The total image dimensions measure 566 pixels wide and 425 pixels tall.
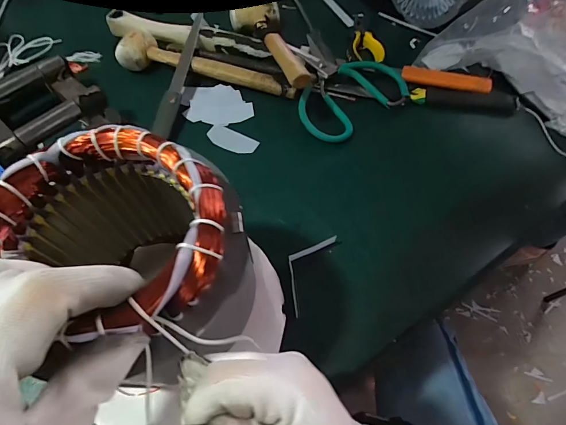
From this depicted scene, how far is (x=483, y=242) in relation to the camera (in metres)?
0.42

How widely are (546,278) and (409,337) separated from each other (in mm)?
1069

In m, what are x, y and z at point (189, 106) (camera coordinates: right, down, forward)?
(-0.129, -0.147, 0.479)

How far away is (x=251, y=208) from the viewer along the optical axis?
392mm

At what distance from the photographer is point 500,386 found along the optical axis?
1009mm

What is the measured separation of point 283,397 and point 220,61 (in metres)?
0.46

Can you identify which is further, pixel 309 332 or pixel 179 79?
pixel 179 79

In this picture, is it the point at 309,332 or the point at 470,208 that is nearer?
the point at 309,332

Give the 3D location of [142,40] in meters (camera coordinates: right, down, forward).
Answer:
(-0.202, -0.248, 0.499)

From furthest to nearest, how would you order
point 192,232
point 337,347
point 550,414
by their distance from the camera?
1. point 550,414
2. point 337,347
3. point 192,232

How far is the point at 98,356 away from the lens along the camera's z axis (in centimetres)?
15.3

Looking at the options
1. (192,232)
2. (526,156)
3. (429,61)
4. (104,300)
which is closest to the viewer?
(104,300)

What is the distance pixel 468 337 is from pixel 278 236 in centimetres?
99.1

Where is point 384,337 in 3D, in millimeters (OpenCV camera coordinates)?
(93, 115, 316)

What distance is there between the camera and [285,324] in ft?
1.04

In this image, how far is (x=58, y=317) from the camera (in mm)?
135

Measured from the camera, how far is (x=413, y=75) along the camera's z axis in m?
0.51

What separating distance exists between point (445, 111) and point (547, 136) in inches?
4.98

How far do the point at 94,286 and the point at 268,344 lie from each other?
190mm

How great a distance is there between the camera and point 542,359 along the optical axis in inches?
41.86

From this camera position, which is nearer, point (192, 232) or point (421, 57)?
point (192, 232)

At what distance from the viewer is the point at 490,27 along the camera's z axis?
0.48 m

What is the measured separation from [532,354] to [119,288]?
4.333 feet
